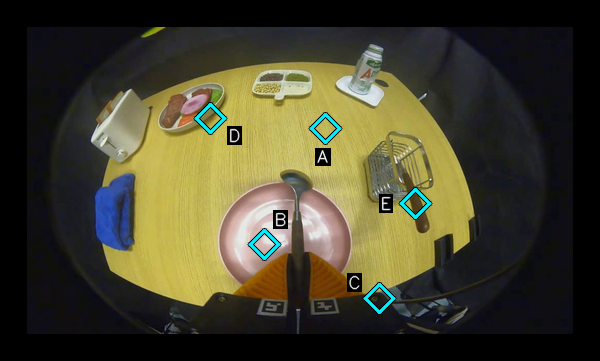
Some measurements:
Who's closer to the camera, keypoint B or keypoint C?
Keypoint C is in front.
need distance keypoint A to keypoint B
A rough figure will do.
Best guess: 0.28 m.
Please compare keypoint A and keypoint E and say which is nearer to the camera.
The nearer one is keypoint E.
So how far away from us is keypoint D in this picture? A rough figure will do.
Its depth is about 0.33 m.
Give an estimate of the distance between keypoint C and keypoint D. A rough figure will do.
It's about 0.44 m.
